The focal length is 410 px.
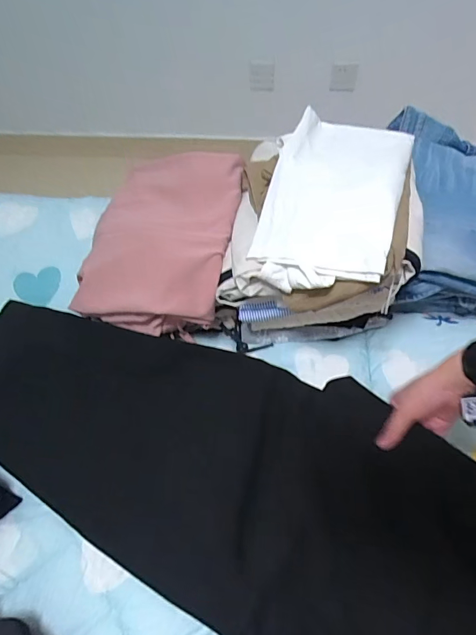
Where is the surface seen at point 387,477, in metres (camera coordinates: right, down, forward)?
(0.212, 0.228, 0.585)

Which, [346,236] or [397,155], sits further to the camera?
[397,155]

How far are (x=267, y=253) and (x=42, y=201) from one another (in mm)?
547

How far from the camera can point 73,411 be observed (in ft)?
2.103

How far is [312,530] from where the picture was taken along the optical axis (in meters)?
0.564

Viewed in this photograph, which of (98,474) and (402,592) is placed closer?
(402,592)

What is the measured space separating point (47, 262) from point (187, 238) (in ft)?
1.018

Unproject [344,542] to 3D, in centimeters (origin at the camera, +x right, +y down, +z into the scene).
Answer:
(14.2, 30.1, 55.1)

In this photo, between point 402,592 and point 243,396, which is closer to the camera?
point 402,592

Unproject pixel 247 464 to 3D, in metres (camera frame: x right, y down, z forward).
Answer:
(0.014, 0.222, 0.623)

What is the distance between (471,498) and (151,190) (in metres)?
0.676

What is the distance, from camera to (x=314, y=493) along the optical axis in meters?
0.590

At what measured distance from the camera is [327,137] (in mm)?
593

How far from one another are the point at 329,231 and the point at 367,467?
34.1 centimetres

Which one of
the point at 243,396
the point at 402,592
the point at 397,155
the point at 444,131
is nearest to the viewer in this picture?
the point at 402,592

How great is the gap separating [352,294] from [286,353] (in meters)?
0.210

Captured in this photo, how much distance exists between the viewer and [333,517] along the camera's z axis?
0.570 m

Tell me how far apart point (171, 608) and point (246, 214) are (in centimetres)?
55.3

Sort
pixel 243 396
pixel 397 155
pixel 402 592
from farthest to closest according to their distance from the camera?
pixel 243 396, pixel 397 155, pixel 402 592

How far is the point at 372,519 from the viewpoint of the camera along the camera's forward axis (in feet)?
1.844

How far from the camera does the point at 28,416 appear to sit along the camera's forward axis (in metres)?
0.636

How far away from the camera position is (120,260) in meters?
0.645

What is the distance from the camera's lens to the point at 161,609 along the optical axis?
52.3 cm
